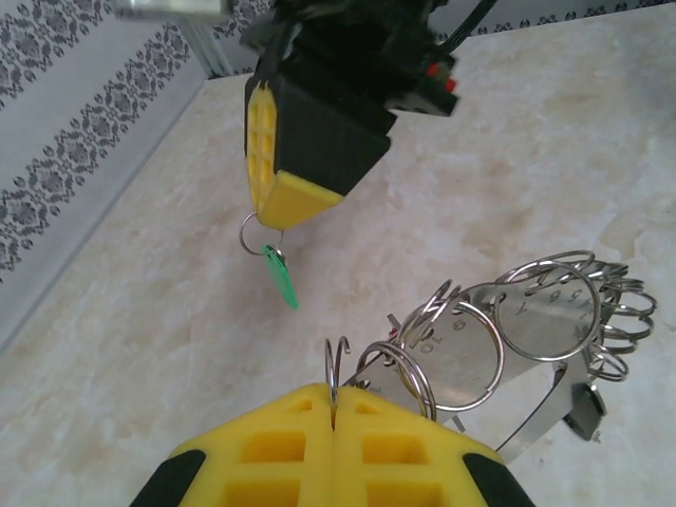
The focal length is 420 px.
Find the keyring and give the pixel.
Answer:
(524, 336)

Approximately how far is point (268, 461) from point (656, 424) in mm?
282

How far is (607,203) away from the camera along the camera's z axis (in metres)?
0.35

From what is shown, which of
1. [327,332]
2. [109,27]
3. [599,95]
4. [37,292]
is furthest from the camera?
[109,27]

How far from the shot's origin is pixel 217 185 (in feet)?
1.84

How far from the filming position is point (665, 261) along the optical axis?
306mm

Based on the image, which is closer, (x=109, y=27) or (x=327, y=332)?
(x=327, y=332)

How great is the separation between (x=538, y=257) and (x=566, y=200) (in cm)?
6.8

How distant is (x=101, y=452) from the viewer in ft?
1.21

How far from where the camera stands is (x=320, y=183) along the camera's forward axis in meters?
0.18

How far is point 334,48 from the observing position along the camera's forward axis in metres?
0.17

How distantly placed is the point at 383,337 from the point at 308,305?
0.266 feet

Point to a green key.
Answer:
(280, 281)

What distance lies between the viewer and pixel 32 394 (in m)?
0.44

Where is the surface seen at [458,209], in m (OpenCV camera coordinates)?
(0.123, -0.046, 0.401)

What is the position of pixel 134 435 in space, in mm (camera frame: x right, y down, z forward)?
(-175, 160, 368)

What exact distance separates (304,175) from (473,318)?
97 millimetres

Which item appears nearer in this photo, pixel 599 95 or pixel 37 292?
pixel 599 95

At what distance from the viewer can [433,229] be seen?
1.297 feet
